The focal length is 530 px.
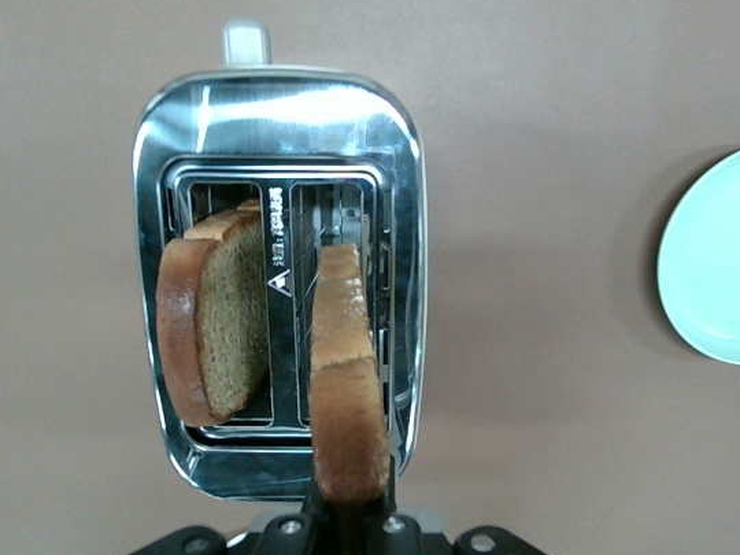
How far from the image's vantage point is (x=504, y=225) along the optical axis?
45.9 cm

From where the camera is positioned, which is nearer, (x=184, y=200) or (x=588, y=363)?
(x=184, y=200)

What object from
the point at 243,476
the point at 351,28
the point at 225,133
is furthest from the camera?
the point at 351,28

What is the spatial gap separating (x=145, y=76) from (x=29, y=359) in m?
0.28

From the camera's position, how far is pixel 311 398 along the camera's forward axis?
0.13 m

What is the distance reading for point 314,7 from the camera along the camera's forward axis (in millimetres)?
420

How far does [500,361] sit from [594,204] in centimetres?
16.3

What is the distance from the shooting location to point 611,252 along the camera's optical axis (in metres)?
0.46

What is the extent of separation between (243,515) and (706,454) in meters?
0.47

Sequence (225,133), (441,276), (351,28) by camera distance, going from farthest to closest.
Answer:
(441,276) → (351,28) → (225,133)

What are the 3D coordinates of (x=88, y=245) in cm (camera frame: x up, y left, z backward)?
(2.7, 24.5, -46.9)

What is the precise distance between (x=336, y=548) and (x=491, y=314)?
14.73 inches

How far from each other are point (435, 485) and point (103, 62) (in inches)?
18.92

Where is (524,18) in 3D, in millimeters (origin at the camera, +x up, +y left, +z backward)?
(206, -123, -418)

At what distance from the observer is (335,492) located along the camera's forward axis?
0.412 ft

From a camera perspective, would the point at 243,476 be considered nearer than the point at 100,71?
Yes

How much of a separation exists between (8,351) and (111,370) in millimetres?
94

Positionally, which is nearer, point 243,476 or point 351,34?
point 243,476

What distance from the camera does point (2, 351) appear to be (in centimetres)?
49.6

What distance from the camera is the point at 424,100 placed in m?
0.43

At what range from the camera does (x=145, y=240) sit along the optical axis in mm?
280

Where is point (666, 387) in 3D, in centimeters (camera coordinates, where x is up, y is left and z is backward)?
(-10.5, -28.3, -49.4)

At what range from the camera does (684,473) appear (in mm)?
517
